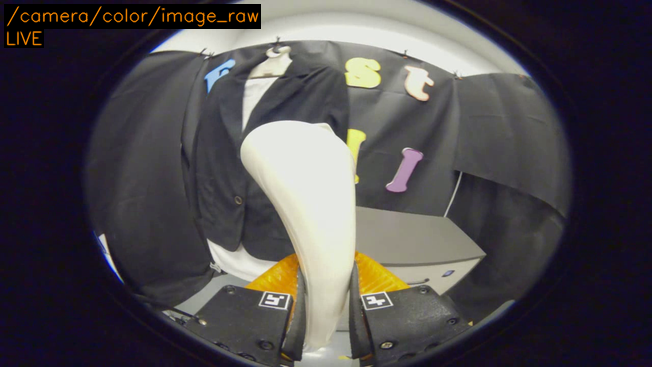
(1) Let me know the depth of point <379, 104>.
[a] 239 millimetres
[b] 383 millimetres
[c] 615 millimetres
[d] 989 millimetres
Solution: [c]
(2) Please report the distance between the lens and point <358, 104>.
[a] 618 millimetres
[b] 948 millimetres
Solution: [a]
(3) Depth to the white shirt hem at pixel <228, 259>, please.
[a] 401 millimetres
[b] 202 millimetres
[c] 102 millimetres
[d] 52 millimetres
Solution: [a]
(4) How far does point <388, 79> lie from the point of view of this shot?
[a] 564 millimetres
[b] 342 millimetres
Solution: [a]
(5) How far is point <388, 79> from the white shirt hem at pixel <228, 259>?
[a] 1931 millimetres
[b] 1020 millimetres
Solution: [b]
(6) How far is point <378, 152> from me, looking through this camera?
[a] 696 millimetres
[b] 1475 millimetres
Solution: [a]
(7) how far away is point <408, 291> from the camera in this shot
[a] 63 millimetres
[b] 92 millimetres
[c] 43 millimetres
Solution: [a]
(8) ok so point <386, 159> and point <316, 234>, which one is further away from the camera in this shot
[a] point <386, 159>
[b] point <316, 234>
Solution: [a]
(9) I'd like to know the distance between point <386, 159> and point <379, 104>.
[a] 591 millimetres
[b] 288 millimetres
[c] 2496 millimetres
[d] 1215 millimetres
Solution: [b]
